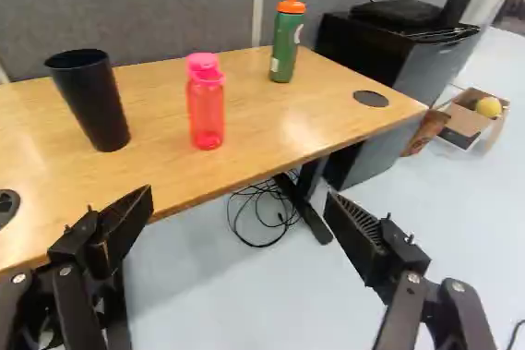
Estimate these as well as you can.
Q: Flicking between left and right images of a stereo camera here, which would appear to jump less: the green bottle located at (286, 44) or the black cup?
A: the green bottle
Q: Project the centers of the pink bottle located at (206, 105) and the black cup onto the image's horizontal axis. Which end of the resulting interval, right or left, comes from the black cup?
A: left
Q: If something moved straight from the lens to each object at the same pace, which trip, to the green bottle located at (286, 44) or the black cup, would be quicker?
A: the black cup
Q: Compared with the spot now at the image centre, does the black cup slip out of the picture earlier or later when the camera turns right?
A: earlier
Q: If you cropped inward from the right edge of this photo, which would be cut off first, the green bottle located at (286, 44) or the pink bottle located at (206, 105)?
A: the green bottle
